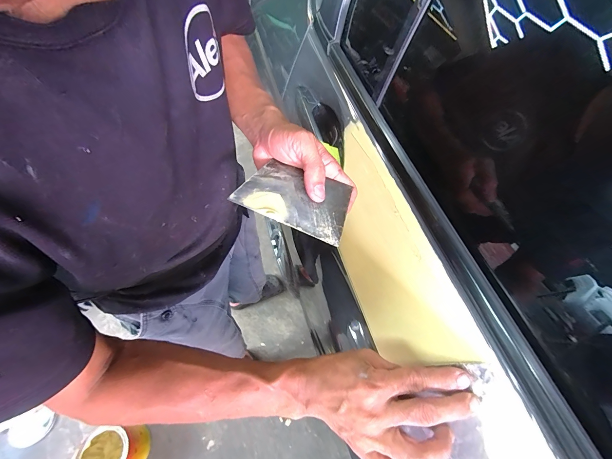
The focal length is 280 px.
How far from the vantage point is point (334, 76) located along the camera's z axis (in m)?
0.513

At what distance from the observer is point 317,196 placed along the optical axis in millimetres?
287

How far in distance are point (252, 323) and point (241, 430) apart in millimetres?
392

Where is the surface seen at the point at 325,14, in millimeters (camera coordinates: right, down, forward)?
(37, -408, 522)

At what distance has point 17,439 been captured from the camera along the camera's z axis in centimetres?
100.0

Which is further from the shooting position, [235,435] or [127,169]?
[235,435]

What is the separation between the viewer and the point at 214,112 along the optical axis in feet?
1.010

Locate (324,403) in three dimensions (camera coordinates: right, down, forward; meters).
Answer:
(0.019, 0.178, 0.281)

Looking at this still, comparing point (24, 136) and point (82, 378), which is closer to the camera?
point (24, 136)

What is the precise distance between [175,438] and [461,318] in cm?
118.1

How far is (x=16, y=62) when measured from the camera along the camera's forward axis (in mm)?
142

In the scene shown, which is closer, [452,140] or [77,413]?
[77,413]

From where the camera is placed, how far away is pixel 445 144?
46.9 cm

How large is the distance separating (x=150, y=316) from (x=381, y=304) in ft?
1.223

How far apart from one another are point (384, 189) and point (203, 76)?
9.94 inches

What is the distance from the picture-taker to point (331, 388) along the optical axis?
0.279 m

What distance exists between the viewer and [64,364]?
22.4cm

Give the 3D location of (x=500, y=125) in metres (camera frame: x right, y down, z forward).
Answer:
(0.308, -0.165, 0.436)

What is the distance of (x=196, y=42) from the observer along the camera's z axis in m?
0.251

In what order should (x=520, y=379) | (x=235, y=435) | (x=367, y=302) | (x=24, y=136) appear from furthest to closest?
(x=235, y=435)
(x=367, y=302)
(x=520, y=379)
(x=24, y=136)

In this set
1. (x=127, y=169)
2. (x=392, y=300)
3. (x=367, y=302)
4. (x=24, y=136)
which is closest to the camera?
(x=24, y=136)

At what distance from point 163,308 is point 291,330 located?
85.2 centimetres

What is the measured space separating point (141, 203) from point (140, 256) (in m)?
0.068
